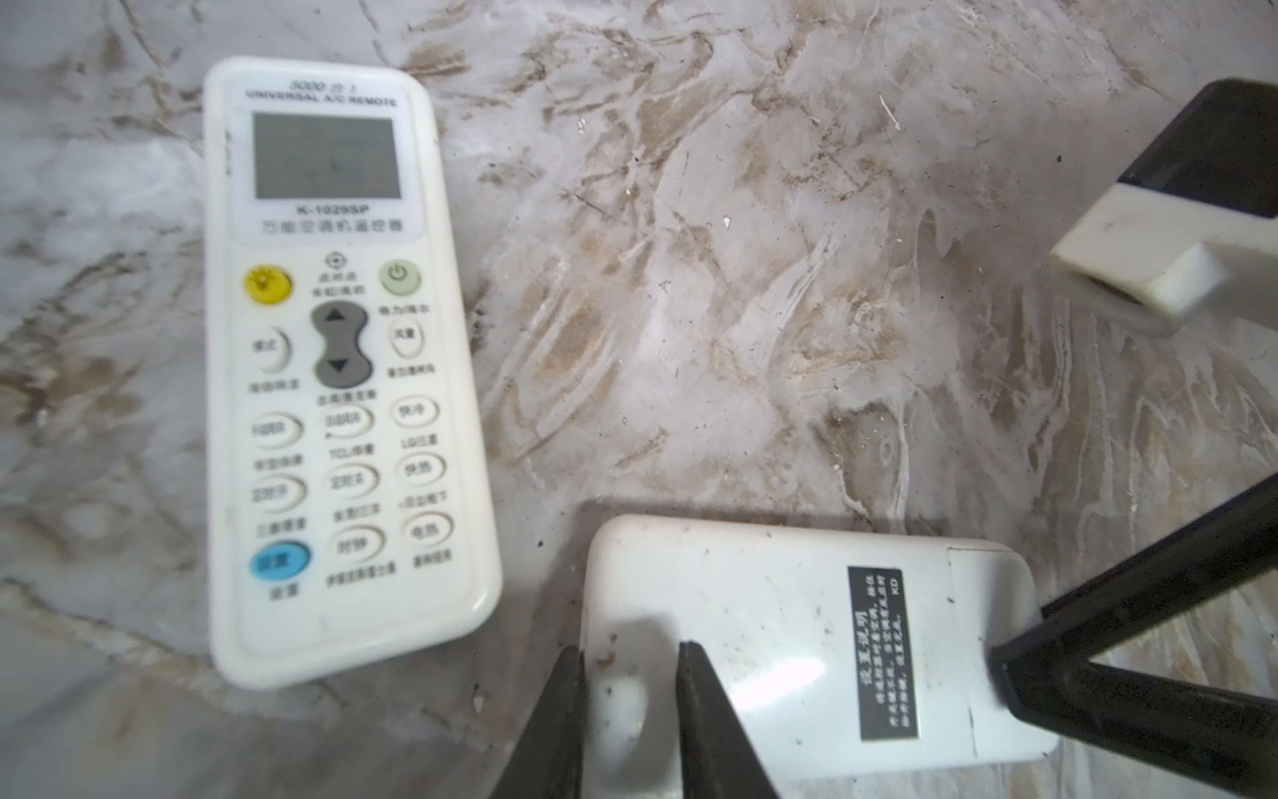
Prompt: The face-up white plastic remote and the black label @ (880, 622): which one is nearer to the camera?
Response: face-up white plastic remote

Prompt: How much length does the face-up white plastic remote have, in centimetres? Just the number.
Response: 12.9

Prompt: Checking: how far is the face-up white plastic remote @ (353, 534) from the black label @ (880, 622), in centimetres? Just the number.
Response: 12.3

